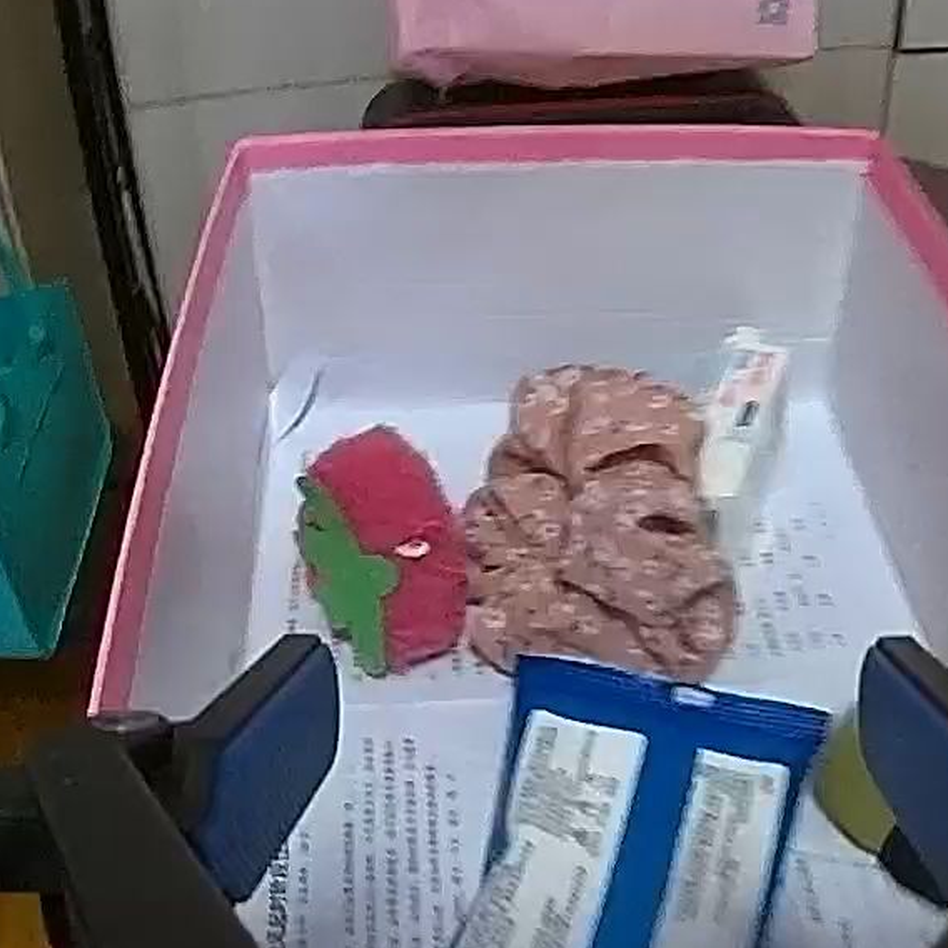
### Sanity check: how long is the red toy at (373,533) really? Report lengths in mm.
64 mm

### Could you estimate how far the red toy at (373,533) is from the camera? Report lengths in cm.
32.5 cm

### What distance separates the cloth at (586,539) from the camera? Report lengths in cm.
32.8 cm

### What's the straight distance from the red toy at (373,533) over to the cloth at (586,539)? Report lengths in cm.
5.7 cm

